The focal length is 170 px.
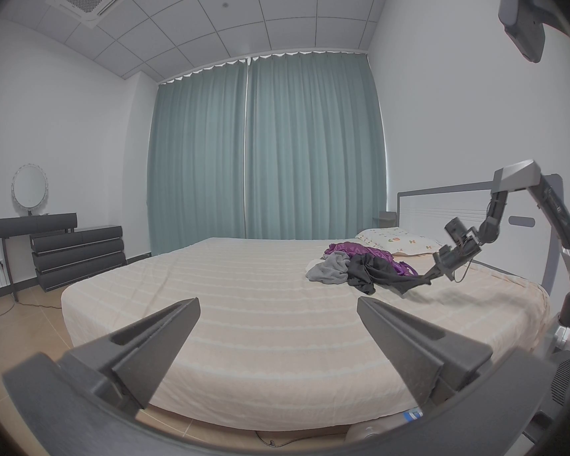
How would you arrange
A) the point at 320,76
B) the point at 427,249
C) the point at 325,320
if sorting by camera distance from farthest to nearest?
the point at 320,76
the point at 427,249
the point at 325,320

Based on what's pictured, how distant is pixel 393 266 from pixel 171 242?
259.7 cm

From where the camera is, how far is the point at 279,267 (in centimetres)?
90.5

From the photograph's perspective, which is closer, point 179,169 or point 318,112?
point 318,112

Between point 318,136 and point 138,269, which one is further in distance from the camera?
point 318,136

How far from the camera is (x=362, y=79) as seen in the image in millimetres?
1658

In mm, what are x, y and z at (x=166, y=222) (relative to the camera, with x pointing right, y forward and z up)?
(-1711, 2162, 64)

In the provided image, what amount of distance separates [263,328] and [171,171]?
2.47 m

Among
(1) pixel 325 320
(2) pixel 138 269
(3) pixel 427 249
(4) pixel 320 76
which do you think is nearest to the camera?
(1) pixel 325 320

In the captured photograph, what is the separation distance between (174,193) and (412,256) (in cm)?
270.4

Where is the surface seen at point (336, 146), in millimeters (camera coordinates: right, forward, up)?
(597, 1818, 932)

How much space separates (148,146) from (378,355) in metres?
3.29

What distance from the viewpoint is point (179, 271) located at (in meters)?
0.78

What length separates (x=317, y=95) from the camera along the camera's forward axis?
1750 millimetres

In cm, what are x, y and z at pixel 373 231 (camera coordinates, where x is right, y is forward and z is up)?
(77.3, 140.1, -4.0)

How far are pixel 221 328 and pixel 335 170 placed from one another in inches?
73.45

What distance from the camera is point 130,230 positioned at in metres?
1.88

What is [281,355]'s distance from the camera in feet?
1.11

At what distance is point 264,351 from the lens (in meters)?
0.35

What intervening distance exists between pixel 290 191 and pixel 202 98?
6.132 feet

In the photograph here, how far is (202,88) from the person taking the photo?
1861 millimetres

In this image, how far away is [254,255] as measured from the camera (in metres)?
1.13
